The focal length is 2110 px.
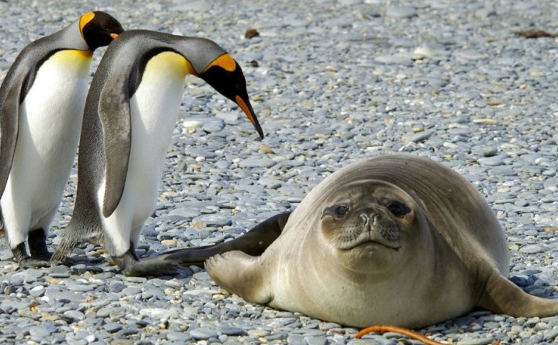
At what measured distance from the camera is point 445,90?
18.3 metres

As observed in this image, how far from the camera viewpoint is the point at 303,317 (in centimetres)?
841

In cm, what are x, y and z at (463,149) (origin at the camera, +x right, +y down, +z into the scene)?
(133, -17, 1519)

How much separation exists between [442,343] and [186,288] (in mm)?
1759

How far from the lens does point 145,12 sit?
76.1ft

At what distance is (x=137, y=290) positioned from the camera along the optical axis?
9055 millimetres

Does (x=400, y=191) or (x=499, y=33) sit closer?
(x=400, y=191)

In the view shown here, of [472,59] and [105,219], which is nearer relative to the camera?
[105,219]

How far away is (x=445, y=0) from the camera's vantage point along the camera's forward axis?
25.3 m

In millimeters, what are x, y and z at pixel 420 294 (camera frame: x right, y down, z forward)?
(531, 458, 7931)

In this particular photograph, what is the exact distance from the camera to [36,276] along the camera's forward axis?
30.7ft

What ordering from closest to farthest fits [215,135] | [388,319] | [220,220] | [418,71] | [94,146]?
[388,319]
[94,146]
[220,220]
[215,135]
[418,71]

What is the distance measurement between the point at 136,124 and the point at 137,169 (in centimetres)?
21

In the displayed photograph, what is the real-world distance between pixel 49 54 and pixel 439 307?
270 cm

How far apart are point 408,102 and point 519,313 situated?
30.6 ft

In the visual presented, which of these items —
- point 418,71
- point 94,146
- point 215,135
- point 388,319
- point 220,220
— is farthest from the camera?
point 418,71

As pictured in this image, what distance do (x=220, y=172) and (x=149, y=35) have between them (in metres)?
4.26

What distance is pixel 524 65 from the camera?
20.0 meters

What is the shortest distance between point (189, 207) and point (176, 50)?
106 inches

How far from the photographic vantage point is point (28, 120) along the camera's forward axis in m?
9.84

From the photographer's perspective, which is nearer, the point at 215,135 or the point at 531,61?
the point at 215,135

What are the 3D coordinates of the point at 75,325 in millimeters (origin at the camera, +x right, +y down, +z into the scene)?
(-787, 591, 8148)

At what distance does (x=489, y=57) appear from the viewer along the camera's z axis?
67.5ft
